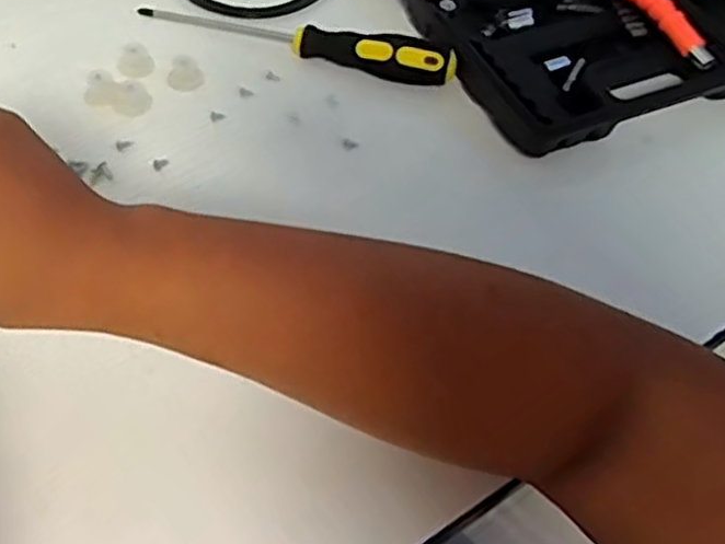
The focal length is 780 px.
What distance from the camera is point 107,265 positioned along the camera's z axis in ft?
0.85

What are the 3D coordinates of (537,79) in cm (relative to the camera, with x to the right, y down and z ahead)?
(11.1, -12.8, 52.5)

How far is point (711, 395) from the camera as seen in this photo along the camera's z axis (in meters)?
0.33

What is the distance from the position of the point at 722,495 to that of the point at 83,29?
0.46 meters

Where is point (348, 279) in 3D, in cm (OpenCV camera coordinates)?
(-0.7, 0.2, 30.8)

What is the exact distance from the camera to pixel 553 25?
57.6cm

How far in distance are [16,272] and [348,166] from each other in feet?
0.91

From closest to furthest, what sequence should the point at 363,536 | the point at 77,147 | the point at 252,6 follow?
the point at 363,536
the point at 77,147
the point at 252,6

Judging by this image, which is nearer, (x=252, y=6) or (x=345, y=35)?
(x=345, y=35)

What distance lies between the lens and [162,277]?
10.64 inches

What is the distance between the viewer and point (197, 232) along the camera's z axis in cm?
29.1

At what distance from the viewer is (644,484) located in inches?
11.92

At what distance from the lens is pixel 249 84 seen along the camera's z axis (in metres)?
0.51

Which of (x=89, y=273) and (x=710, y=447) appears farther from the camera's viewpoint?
(x=710, y=447)

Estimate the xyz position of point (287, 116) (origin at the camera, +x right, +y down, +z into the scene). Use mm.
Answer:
(-50, -103, 505)

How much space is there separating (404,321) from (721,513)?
0.12 meters

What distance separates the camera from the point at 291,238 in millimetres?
313

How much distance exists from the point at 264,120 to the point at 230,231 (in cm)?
21.3

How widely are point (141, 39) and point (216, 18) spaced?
0.06 m

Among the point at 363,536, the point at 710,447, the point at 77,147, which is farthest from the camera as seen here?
the point at 77,147

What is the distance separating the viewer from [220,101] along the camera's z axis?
50.2cm

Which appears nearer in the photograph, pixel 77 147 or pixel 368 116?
pixel 77 147

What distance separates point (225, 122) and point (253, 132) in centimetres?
2.1
